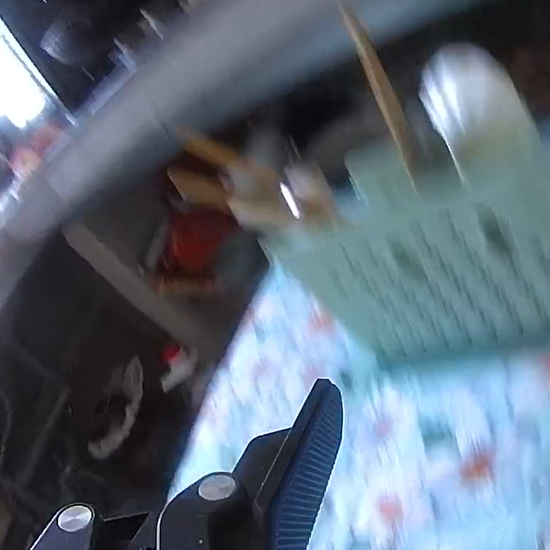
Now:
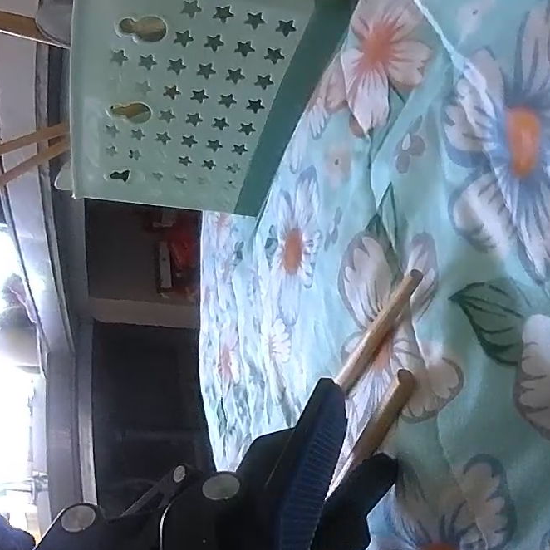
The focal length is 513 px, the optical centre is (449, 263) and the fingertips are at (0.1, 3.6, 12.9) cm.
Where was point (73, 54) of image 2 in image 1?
[405, 176]
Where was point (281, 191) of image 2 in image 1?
[480, 408]
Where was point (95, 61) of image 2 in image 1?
[424, 203]
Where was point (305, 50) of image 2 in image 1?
out of view
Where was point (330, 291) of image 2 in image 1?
[525, 537]
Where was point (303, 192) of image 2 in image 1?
[516, 439]
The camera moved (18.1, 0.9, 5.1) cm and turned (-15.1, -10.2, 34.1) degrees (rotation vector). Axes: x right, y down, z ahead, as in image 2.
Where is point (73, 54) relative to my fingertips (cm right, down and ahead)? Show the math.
In image 1: (405, 176)
Lens distortion: too large to triangulate
Depth ≈ 18.9 cm
Right of the camera ≈ -18.9 cm
Down from the camera ≈ -10.5 cm
Offset = (right, down, depth) − fingertips = (-18.9, -10.5, 18.9) − (0.1, 3.6, 12.9) = (-19.0, -14.1, 6.0) cm
Is that point where the fingertips would close? no
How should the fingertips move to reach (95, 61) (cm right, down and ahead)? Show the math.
In image 1: (424, 203)
Lens distortion: too large to triangulate
Depth ≈ 19.9 cm
Right of the camera ≈ -18.0 cm
Down from the camera ≈ -10.2 cm
Offset = (right, down, depth) − fingertips = (-18.0, -10.2, 19.9) − (0.1, 3.6, 12.9) = (-18.1, -13.8, 7.0) cm
Is that point where the fingertips would close? no
